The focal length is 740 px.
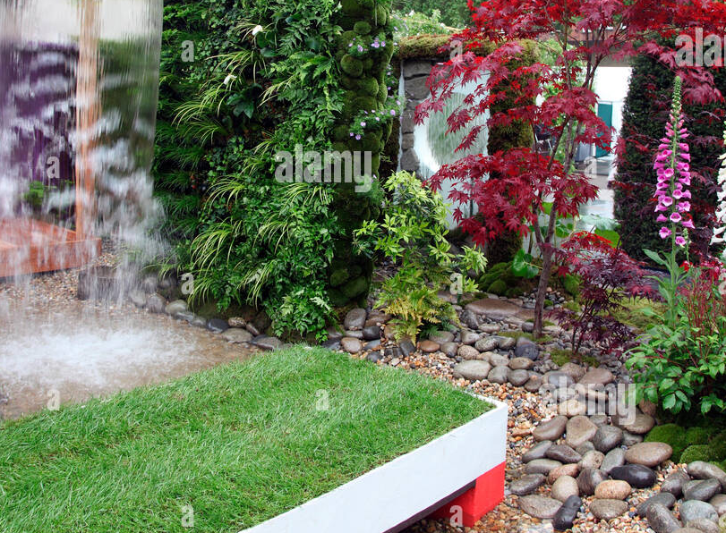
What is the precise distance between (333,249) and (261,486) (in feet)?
9.33

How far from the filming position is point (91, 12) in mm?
5508

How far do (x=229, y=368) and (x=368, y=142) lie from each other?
2.13m

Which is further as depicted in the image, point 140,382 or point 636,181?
point 636,181

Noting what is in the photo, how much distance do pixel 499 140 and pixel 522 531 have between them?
3.94 metres

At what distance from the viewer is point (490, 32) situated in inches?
202

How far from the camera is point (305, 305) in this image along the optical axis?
17.7 feet

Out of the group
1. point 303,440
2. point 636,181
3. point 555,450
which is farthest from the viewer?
point 636,181

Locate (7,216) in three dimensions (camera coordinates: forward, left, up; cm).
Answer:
(658, 325, 45)

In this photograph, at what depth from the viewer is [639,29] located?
187 inches

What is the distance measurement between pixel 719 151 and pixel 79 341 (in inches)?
242

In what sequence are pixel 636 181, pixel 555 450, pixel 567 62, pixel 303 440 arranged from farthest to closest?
pixel 636 181, pixel 567 62, pixel 555 450, pixel 303 440

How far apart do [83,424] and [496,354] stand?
9.20ft

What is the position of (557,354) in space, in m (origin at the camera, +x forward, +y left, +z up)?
(4.97, -1.27, -0.57)

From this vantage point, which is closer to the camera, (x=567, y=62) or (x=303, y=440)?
(x=303, y=440)

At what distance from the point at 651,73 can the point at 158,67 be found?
16.1 feet

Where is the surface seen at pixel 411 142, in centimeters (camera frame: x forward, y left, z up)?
(706, -46, 119)

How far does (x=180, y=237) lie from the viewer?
6.56m

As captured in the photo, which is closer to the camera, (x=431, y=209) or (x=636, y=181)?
(x=431, y=209)

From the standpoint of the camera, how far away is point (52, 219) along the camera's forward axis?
6.27m

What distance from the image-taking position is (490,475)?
3610 mm

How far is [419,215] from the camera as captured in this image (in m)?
5.48

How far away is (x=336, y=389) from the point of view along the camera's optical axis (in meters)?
3.89
